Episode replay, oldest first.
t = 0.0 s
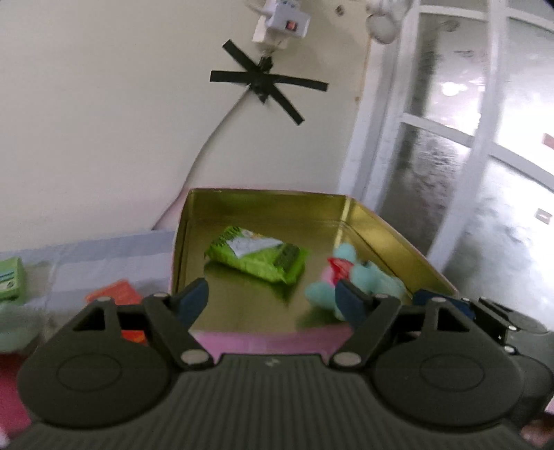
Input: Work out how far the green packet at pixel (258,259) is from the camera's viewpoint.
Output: 32.6 cm.
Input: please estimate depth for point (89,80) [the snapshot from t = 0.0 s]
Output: 25.3 cm.
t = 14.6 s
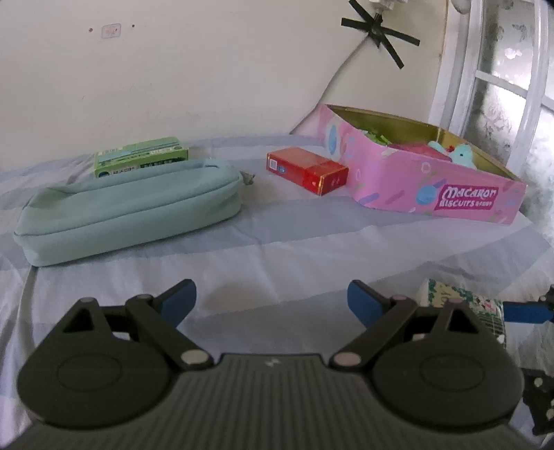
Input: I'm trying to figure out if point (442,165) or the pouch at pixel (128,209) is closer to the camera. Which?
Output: The pouch at pixel (128,209).
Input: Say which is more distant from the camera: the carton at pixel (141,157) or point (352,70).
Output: Point (352,70).
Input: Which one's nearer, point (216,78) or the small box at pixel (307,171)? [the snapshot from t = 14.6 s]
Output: The small box at pixel (307,171).
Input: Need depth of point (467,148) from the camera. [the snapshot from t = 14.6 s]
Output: 32.3 cm.
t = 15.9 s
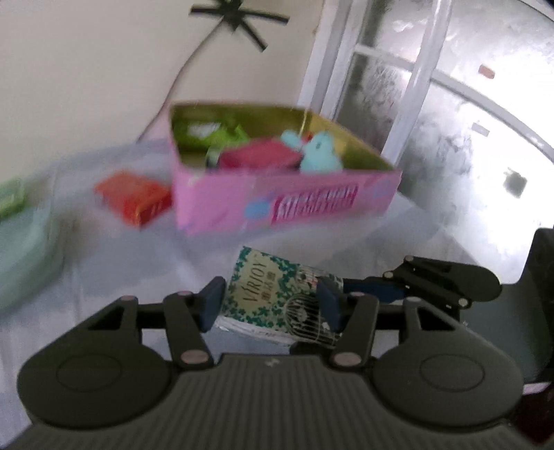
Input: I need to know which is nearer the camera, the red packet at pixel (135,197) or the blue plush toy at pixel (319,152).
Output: The red packet.
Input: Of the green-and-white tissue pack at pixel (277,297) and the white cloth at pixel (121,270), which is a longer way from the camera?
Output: The white cloth.
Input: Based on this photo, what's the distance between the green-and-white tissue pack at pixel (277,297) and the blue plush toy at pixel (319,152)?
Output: 26.5 cm.
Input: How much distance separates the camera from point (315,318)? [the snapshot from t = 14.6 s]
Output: 15.0 cm.
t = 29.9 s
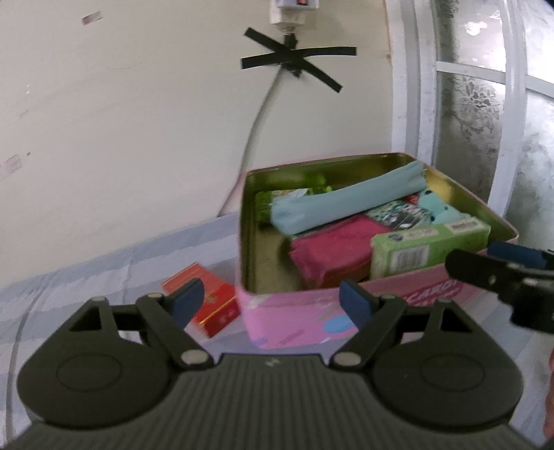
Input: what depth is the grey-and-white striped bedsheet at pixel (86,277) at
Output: 32.4 cm.
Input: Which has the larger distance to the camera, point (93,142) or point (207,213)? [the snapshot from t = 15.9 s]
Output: Point (93,142).
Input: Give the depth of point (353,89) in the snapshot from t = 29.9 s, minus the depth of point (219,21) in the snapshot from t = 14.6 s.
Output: 11.7 cm.
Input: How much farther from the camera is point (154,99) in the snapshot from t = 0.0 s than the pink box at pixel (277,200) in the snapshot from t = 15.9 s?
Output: 5.5 cm.
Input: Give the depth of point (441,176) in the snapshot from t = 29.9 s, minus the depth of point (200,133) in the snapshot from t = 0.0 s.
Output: -6.1 cm.
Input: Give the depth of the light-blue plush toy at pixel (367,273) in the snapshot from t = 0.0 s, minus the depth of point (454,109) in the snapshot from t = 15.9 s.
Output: -12.3 cm.
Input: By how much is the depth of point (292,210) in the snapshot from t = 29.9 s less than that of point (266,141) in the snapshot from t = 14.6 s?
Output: 15.2 cm.
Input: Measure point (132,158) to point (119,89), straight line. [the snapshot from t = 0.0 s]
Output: 11.1 cm.
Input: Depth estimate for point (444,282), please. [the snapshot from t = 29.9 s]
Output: 17.6 cm.
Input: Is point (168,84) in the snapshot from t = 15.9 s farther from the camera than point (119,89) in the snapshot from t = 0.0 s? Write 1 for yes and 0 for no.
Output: 1
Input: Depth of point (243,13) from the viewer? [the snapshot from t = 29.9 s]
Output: 31.8 cm.
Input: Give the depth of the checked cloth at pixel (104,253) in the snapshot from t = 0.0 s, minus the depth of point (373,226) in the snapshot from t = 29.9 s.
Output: 5.0 cm.
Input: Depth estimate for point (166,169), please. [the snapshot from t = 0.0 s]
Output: 38.3 cm.
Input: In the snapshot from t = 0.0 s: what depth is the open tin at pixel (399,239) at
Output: 35.5 cm.
